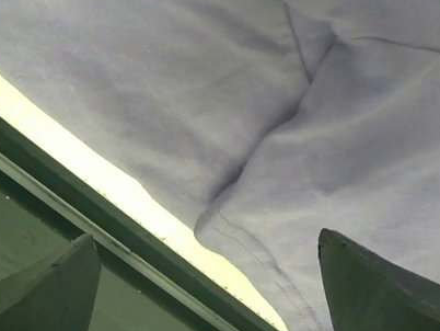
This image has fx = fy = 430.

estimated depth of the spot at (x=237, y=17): 6.1 inches.
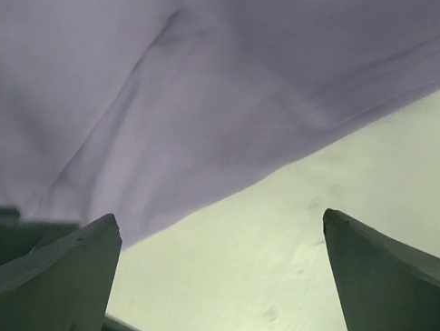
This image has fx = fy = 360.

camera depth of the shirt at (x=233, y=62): 8.6 inches.
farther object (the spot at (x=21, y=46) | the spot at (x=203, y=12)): The spot at (x=21, y=46).
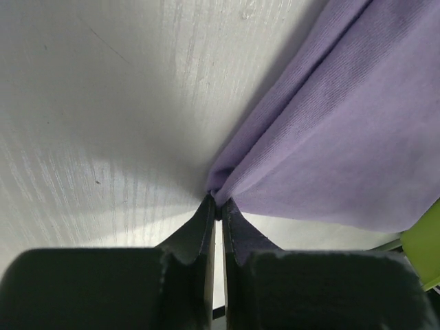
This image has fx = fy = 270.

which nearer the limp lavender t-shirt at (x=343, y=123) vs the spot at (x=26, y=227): The spot at (x=26, y=227).
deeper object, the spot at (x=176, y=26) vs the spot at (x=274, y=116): The spot at (x=274, y=116).
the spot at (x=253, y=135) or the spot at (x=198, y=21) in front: The spot at (x=198, y=21).
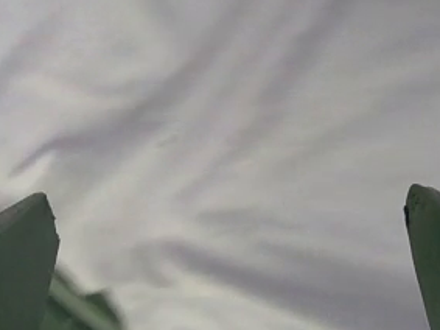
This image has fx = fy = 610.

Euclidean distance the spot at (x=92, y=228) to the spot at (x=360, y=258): 5.7 inches.
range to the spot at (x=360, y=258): 11.1 inches.
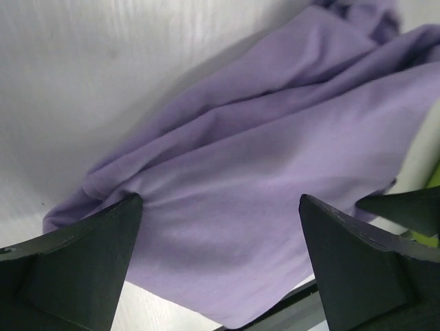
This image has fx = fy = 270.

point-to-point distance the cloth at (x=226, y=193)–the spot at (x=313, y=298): 11.7 inches.
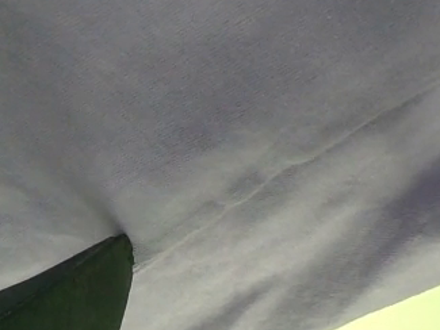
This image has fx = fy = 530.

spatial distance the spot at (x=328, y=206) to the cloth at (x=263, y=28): 2.4 inches.
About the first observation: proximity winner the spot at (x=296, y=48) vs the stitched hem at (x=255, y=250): The spot at (x=296, y=48).
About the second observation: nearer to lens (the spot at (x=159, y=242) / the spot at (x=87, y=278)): The spot at (x=87, y=278).
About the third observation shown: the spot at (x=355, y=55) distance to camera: 4.3 inches.
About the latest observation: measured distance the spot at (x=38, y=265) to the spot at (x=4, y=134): 1.8 inches.
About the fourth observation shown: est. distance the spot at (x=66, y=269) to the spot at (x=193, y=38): 6.3 inches.
